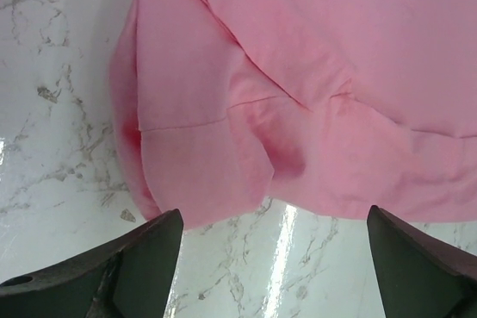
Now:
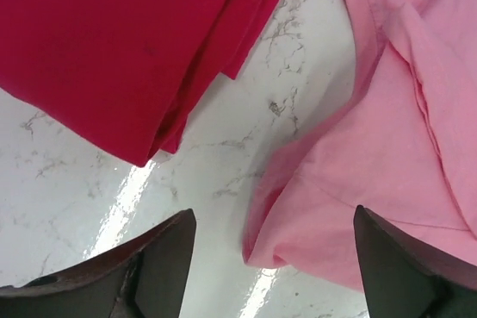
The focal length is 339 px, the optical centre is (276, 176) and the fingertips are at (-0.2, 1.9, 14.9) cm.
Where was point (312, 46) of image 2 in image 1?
[76, 12]
